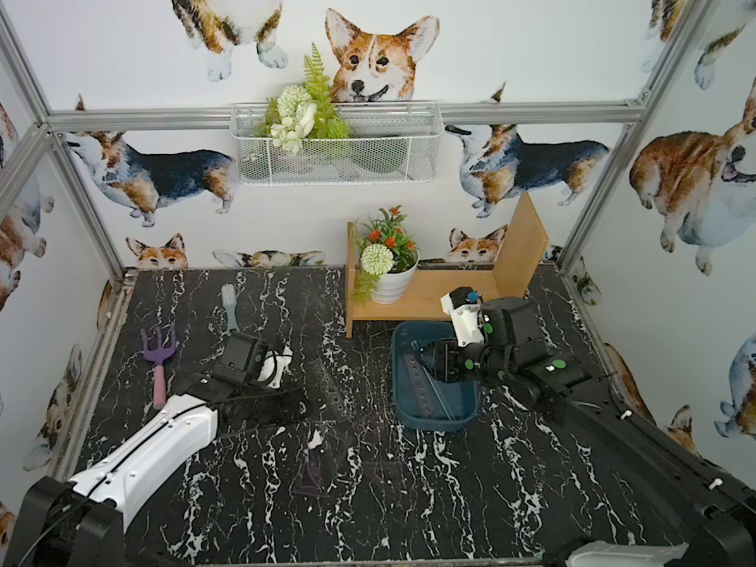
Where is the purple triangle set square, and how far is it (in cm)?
(308, 481), 88.5 cm
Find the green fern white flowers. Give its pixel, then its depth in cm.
(296, 114), 81.4 cm
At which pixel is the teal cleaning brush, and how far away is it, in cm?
(229, 291), 119.0 cm
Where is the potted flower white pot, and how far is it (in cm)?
(388, 259), 93.4 cm
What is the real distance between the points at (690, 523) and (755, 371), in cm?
47.0
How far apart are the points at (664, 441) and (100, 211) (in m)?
1.149
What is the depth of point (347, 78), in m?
0.914
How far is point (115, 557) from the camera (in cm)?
43.8
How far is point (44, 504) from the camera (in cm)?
42.9
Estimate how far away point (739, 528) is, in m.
0.409
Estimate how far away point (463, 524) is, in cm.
83.4
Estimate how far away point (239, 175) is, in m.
0.940
